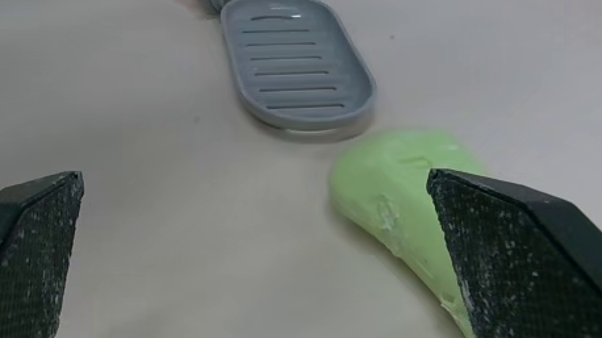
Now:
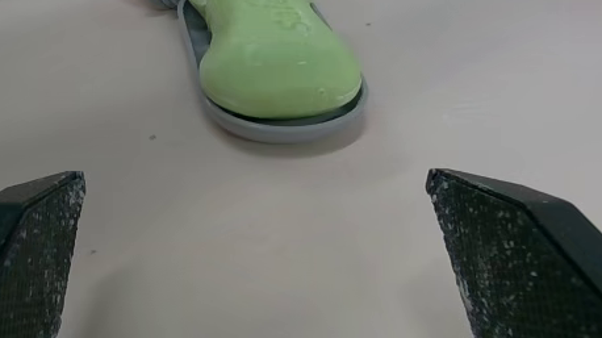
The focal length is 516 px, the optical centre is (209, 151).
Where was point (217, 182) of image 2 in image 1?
[244, 161]
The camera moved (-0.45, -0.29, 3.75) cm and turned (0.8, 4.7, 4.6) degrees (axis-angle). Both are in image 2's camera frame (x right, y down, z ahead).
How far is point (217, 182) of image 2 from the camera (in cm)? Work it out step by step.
In image 1: (244, 161)
Lens distortion: small
Corrected for the turn = (244, 161) rotated by (-0.8, -4.7, -4.6) degrees = (203, 167)
Parallax in y = 167 - 182 = -15 px
Pixels from centre = 167 - 151 = 16 px
Depth = (focal length * move down - pixels from centre * move ahead) / parallax = (516 * (-0.29) - 16 * 3.75) / (-15) = (-149.64 - 60) / (-15) = -209.64 / (-15) = 14.0 cm
